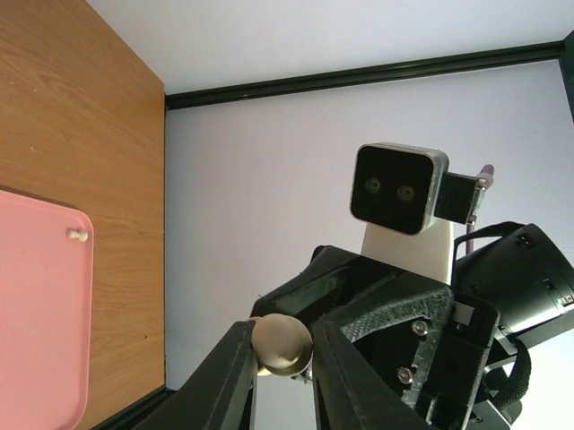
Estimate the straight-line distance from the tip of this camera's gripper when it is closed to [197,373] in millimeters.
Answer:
36

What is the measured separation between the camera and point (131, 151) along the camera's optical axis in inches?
27.53

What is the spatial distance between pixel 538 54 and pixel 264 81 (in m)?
0.631

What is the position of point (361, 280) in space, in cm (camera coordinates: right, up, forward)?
(3.8, -3.2, 17.3)

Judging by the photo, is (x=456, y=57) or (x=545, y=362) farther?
(x=456, y=57)

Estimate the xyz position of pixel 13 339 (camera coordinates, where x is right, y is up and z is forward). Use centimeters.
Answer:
(-32.1, -14.7, 41.3)

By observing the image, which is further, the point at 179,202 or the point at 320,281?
the point at 179,202

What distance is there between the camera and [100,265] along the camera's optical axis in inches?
22.80

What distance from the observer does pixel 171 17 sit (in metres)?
0.653

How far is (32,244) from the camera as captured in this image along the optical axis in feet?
1.469

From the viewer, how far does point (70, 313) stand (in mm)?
502

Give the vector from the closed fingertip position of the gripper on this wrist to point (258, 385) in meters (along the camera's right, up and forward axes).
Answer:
(-0.057, -0.346, 0.691)

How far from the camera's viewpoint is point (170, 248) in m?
0.870

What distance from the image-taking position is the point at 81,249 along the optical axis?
0.533 m

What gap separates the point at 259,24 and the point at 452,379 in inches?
27.68

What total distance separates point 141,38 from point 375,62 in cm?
51.9

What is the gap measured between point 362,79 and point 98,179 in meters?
0.629

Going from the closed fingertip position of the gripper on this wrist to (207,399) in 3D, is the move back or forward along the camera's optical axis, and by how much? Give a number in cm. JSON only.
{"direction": "back", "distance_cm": 4.0}

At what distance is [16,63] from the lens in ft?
1.487

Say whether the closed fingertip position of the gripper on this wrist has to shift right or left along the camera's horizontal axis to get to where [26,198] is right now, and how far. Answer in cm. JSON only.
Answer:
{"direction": "left", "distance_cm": 32.4}

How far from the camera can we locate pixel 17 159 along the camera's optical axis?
0.441m

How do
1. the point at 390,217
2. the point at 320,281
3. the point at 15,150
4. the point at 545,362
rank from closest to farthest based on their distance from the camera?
the point at 320,281
the point at 390,217
the point at 15,150
the point at 545,362

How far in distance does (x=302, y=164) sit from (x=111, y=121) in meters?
0.424

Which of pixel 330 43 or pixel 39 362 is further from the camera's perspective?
pixel 330 43

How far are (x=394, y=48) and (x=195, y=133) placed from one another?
52.2cm

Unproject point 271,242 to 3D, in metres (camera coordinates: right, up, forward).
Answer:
(-0.029, -0.061, 0.837)

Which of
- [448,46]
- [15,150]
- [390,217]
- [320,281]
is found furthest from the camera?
[448,46]
